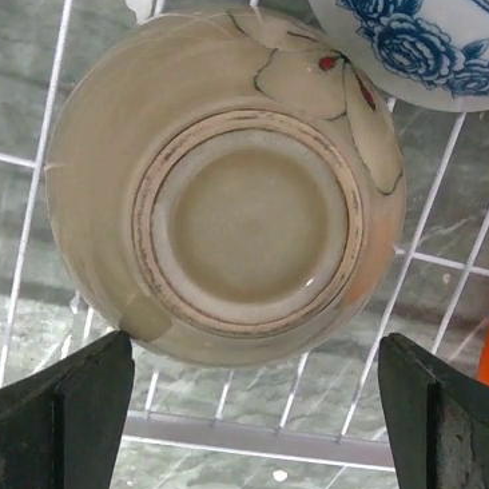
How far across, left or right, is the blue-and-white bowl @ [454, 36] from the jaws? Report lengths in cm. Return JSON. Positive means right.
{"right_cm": 5.0}

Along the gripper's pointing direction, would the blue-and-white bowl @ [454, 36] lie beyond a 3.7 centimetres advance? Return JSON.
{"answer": true}

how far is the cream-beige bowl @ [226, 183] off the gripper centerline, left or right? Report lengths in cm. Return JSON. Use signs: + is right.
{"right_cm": -0.9}

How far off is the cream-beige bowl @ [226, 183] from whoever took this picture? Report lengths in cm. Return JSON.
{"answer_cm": 12.9}

